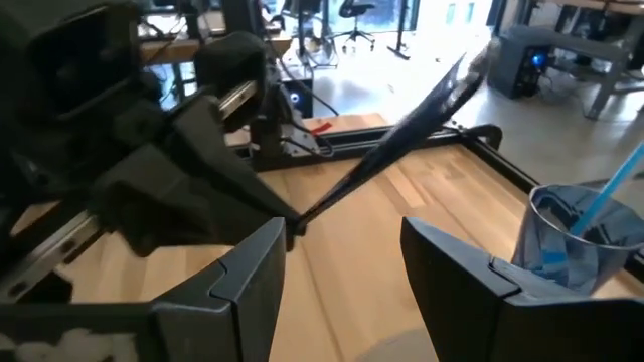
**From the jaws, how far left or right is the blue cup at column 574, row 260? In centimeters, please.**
Roughly 20.4 cm to the right for the blue cup at column 574, row 260.

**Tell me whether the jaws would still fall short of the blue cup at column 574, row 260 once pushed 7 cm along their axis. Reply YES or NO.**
YES

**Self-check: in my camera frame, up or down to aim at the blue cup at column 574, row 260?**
The answer is down.

